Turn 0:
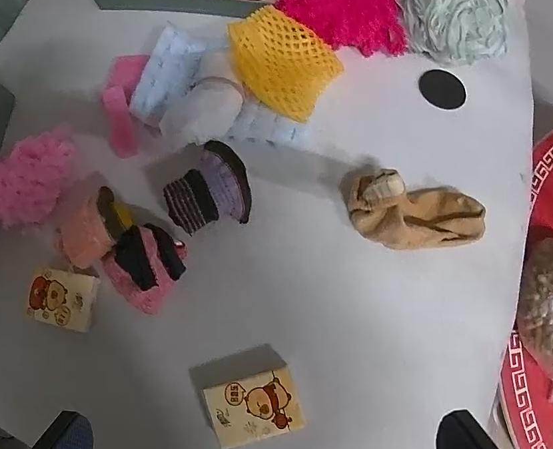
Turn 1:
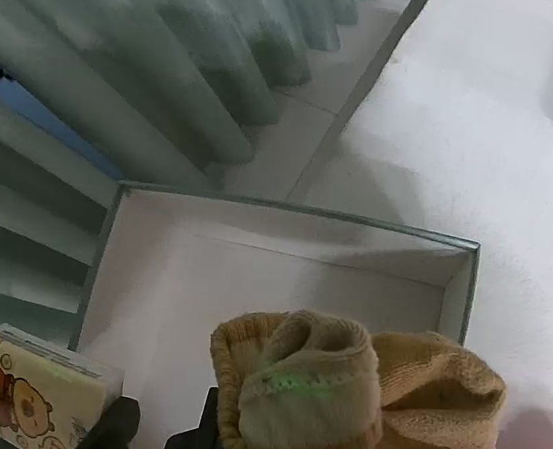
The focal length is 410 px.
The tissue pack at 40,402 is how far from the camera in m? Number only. 0.132
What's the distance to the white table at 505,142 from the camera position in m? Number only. 0.297
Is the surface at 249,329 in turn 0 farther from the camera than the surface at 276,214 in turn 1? yes
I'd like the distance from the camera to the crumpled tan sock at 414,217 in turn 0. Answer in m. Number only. 0.345
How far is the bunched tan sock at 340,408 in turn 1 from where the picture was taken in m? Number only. 0.079
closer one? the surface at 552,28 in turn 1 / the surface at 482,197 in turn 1 surface at 482,197 in turn 1
